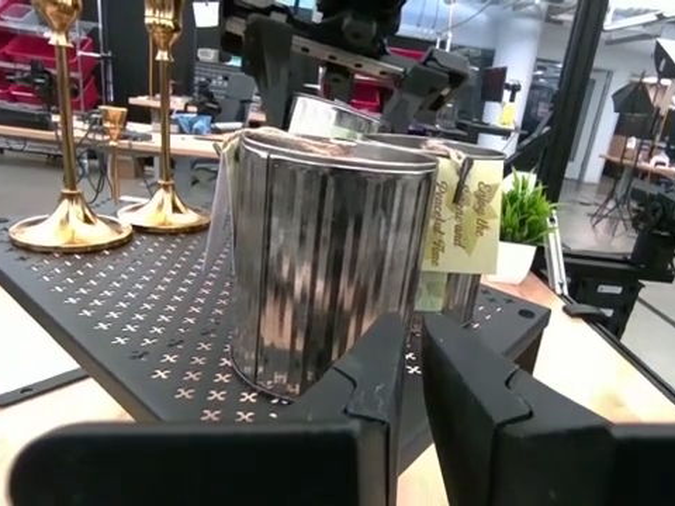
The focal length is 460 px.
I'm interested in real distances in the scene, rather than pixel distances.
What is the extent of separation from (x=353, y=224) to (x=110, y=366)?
0.112 metres

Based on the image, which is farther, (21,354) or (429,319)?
(21,354)

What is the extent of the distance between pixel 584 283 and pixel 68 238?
2.572ft

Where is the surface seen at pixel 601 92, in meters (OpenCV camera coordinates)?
(2.432, -1.487, 4.007)

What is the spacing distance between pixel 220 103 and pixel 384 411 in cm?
347.0

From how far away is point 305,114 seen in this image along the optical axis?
290 millimetres

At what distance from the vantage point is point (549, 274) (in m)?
0.718

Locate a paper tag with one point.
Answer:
(467, 217)

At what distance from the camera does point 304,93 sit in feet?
1.048

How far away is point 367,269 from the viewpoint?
0.512ft

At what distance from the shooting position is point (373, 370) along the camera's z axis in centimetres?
7.4

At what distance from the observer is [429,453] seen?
333 mm

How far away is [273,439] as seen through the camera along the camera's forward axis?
0.116ft

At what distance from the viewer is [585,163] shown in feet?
13.297

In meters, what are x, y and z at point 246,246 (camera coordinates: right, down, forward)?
(-0.032, -0.002, 0.165)

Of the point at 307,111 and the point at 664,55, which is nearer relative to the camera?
the point at 307,111

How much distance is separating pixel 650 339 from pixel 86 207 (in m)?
2.938
